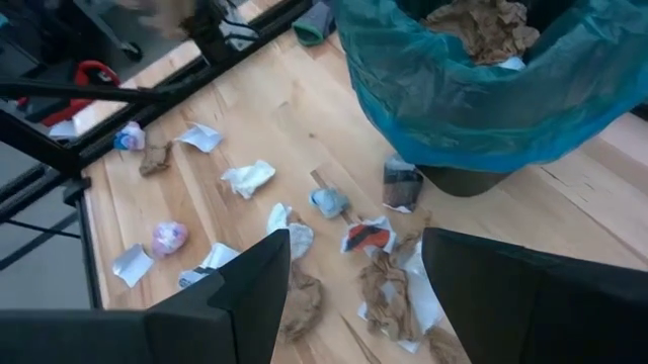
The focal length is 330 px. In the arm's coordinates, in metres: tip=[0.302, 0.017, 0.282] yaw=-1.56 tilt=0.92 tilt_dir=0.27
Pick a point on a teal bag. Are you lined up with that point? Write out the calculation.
Teal bag: at (486, 92)
Spot straight below the gripper: (421, 330)
Error right in the picture ≈ 0.069 m
Error up in the picture ≈ 0.111 m
Picture right, in the arm's axes = (cos(yaw), sin(yaw)) = (cos(-1.56), sin(-1.56)) = (0.011, -1.000)
Picture up, in the arm's axes = (-sin(yaw), cos(yaw)) = (1.000, 0.011)
Move = error right × picture right + error up × picture up = 0.069 × (0.011, -1.000) + 0.111 × (1.000, 0.011) = (0.112, -0.068) m
New position = tip + move = (0.302, 0.017) + (0.112, -0.068) = (0.414, -0.051) m
Length of the move = √(0.112² + (-0.068)²) = 0.131 m
Lined up (within 0.02 m)? 0.131 ≥ 0.02, so no
